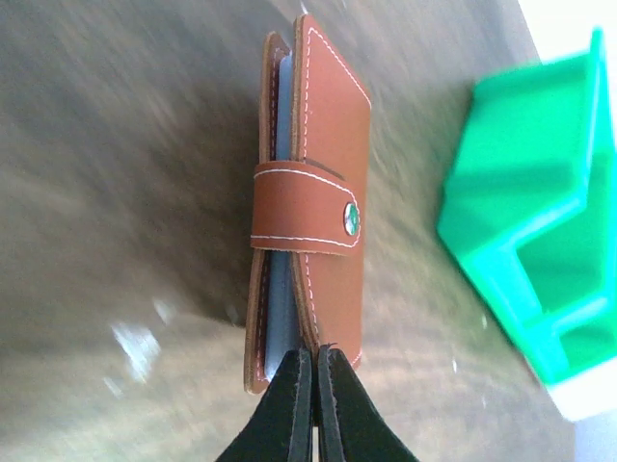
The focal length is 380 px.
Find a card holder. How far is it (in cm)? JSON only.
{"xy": [309, 199], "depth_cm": 9.2}
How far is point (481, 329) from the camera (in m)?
0.30
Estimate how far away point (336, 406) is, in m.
0.06
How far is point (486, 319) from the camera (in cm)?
31.2
